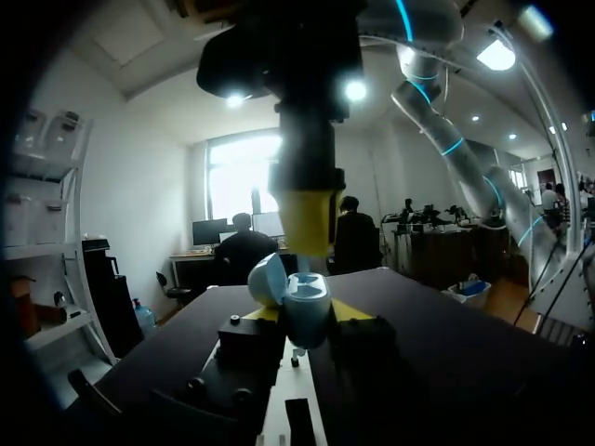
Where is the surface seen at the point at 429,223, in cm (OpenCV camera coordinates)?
(124.5, -4.0, 170.7)

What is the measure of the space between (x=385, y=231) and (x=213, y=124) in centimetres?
297.1

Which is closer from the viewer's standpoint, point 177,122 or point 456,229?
point 456,229

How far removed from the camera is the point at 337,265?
1728mm

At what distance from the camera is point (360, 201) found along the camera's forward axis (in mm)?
2891

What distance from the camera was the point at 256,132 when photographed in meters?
2.821

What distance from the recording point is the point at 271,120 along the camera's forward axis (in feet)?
8.414

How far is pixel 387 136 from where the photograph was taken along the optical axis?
270.8 cm

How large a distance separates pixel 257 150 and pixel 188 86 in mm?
1558

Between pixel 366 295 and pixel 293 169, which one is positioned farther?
pixel 366 295

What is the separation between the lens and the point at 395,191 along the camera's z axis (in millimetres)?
2774

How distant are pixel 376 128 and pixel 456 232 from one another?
2309mm

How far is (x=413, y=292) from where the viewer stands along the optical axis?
0.425 meters

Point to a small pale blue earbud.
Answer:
(305,268)

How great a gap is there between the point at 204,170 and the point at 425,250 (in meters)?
3.254

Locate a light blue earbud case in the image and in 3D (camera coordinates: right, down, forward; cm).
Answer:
[307, 305], at (0.1, 4.0, 9.4)

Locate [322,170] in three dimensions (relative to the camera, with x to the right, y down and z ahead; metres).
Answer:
(0.007, -0.023, 0.078)

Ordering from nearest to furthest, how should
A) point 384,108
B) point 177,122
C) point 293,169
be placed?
point 293,169 < point 177,122 < point 384,108

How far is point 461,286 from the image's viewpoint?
109.8 centimetres
